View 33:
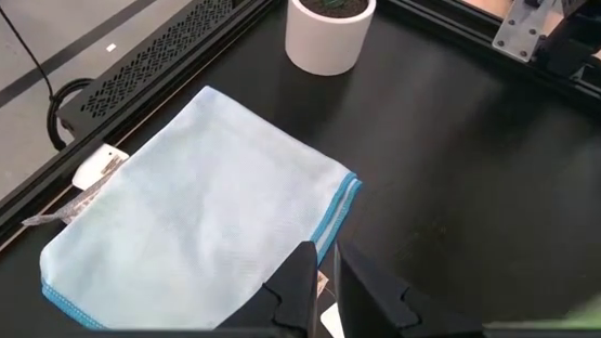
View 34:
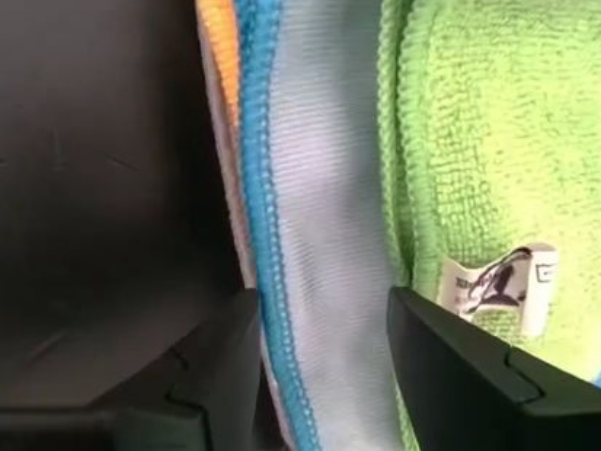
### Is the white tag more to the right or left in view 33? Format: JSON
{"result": "left"}

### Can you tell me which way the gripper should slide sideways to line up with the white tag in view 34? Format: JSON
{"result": "right"}

